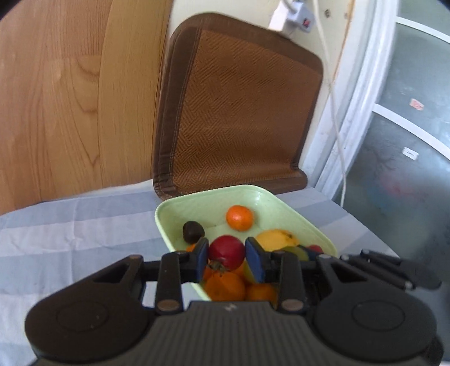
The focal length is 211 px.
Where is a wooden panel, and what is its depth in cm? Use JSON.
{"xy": [70, 98], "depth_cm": 20.5}
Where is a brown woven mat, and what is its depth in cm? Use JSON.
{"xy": [239, 112], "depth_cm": 35.9}
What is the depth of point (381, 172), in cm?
42.8
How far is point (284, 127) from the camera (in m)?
0.449
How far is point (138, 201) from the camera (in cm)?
31.8
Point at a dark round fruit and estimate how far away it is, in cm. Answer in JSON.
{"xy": [193, 231], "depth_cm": 24.7}
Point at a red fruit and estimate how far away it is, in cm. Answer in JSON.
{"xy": [226, 253], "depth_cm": 13.8}
